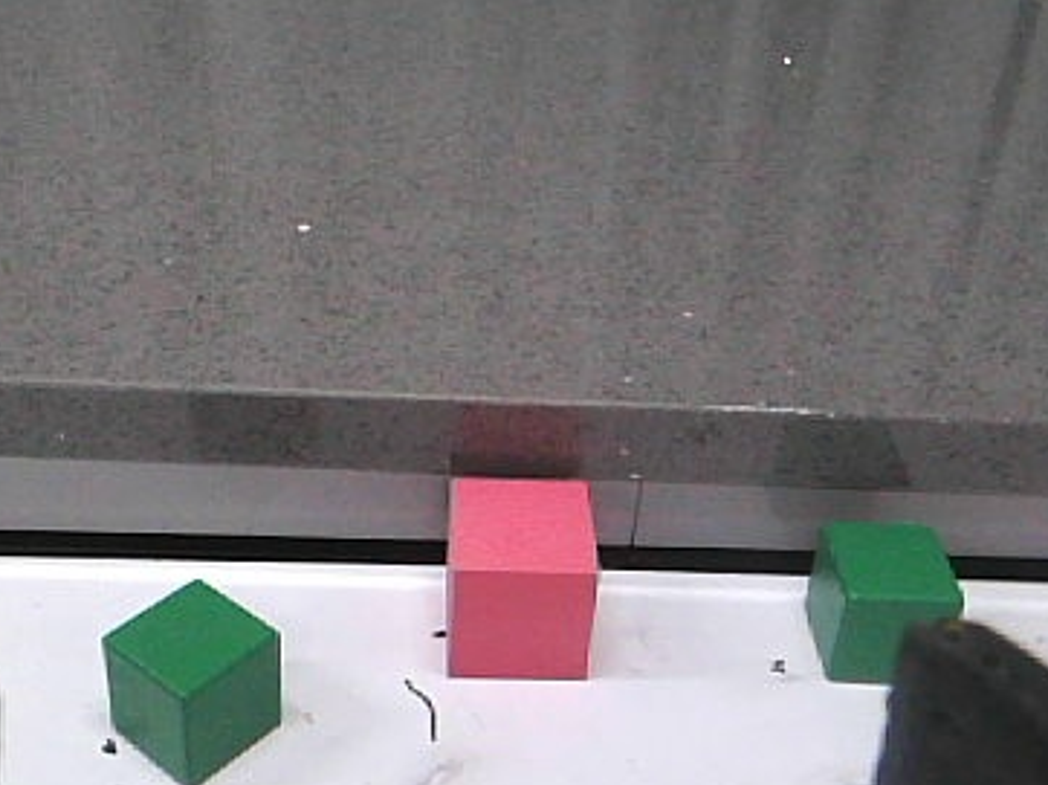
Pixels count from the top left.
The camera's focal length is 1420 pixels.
| the pink block at (x=525, y=543) width, estimated | 59 mm |
| the green cube at (x=195, y=664) span across | 69 mm |
